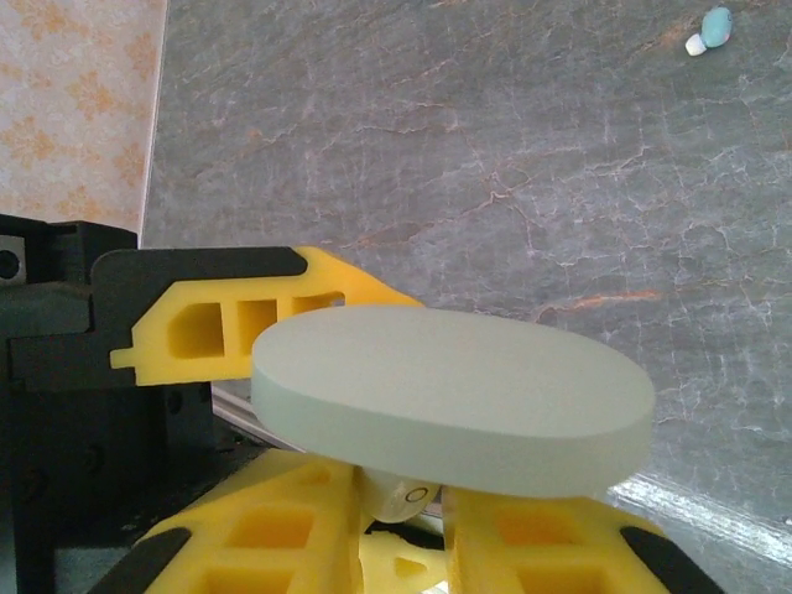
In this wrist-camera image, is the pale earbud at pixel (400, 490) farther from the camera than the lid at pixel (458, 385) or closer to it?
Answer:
farther
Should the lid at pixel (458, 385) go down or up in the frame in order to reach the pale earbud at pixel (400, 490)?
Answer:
down
